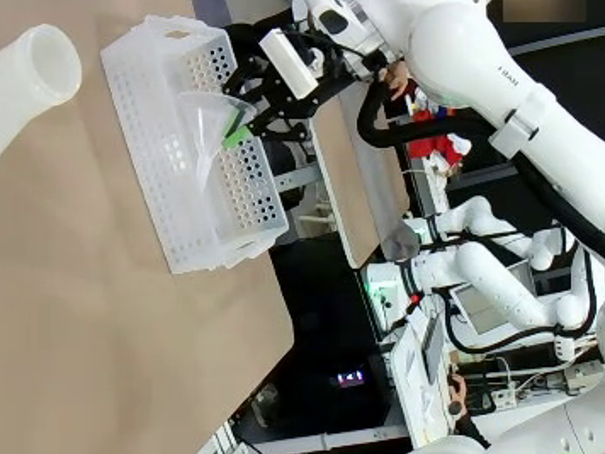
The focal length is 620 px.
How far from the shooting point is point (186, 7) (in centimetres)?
87.7

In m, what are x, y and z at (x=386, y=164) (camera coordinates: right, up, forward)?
(0.337, 0.258, 2.483)

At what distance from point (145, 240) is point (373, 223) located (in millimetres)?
1486

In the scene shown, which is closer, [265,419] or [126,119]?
[126,119]

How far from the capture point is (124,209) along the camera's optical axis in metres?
0.626

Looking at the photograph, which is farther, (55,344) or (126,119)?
(126,119)

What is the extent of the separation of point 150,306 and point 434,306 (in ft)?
6.120

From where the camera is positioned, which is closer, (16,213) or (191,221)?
(16,213)

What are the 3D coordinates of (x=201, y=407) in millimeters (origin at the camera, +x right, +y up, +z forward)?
(-114, -194, 652)

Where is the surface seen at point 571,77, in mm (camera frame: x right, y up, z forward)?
(1843, 1096, 3954)

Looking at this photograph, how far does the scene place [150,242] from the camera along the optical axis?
654 mm

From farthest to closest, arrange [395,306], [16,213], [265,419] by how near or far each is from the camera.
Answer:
[265,419] > [395,306] > [16,213]

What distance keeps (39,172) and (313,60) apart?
0.295 metres

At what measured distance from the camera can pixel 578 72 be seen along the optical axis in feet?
12.893

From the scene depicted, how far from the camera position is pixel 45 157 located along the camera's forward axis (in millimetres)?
530

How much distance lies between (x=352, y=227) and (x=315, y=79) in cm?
121.7

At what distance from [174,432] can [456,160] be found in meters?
3.534

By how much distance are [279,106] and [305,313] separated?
4.825ft

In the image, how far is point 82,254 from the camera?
547 millimetres

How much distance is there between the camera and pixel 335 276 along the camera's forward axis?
207.4cm

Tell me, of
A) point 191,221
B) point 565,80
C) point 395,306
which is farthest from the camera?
point 565,80

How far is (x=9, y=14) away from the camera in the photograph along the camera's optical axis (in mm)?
515

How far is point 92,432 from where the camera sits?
0.486 m
